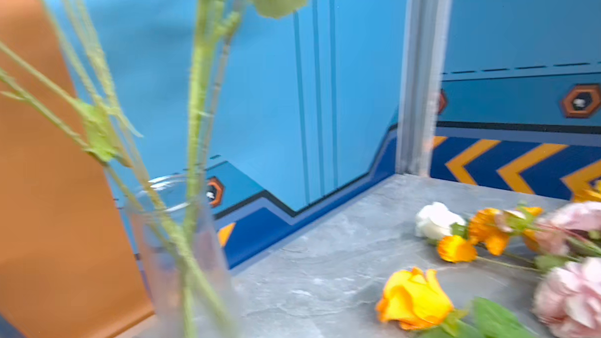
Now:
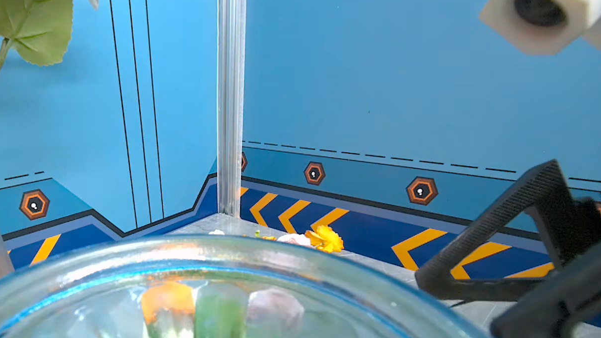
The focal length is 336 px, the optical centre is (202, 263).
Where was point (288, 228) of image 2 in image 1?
[515, 185]
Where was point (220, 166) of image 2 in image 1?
[406, 113]
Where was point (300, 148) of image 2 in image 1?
[556, 66]
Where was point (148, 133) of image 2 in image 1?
[325, 87]
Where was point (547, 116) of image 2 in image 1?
out of view
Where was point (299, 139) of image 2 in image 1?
[556, 52]
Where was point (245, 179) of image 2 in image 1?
[442, 125]
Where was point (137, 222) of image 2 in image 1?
[309, 199]
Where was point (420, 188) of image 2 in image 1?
out of view
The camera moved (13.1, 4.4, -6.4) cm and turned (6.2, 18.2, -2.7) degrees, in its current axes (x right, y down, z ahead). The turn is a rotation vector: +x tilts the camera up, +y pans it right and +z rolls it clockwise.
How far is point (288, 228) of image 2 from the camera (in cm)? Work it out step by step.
Same point in image 1: (515, 185)
Lens distortion: small
Without the rotation = (515, 185) rotated by (-6.2, -18.2, 2.7) degrees = (356, 244)
Parallax in x = 356 - 288 = 68 px
Pixels from centre = 356 - 202 = 154 px
Depth = (focal length × move right - pixels from centre × move ahead) / parallax = (336 × 13.1 - 154 × (-6.4)) / 68 = (4401.6 - (-985.6)) / 68 = 5387.2 / 68 = 79.2 cm
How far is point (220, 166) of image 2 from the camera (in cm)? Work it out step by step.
Same point in image 1: (406, 113)
Lens distortion: small, but non-square pixels can throw off triangulation
Depth ≈ 82.0 cm
